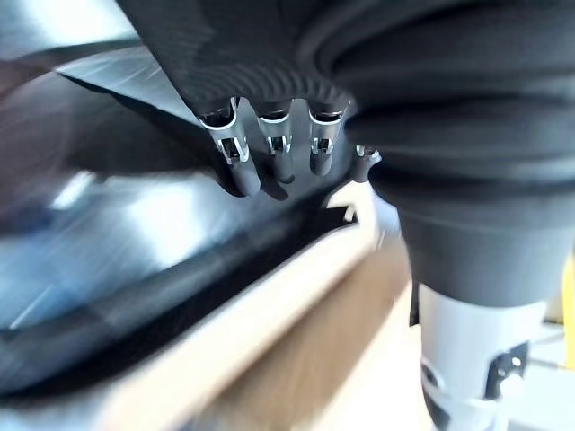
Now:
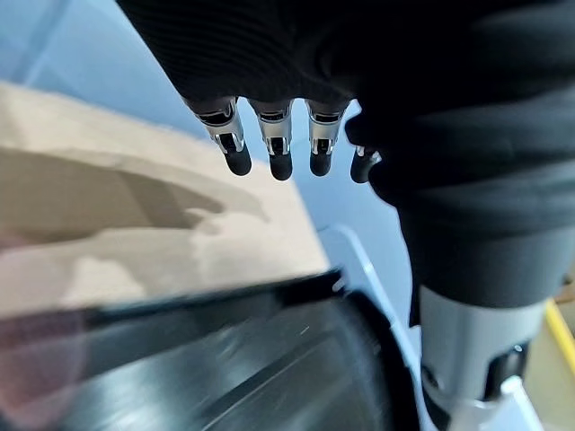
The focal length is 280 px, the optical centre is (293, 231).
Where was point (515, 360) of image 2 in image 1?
on the gripper
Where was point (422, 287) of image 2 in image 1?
on the gripper
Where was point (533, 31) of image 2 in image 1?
on the gripper
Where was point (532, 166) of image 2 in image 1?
on the gripper
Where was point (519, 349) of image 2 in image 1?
on the gripper
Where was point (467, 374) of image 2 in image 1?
on the gripper
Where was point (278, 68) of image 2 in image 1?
on the gripper
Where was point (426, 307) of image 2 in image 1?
on the gripper
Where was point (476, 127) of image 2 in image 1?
on the gripper
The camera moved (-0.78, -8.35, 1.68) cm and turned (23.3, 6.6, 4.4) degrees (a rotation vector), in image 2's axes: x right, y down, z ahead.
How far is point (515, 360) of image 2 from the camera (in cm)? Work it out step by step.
Match in image 1: it moves with the camera, so can't triangulate
Depth ≈ 6.2 cm
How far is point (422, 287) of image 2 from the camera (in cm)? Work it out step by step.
Match in image 1: it moves with the camera, so can't triangulate
Depth ≈ 6.7 cm
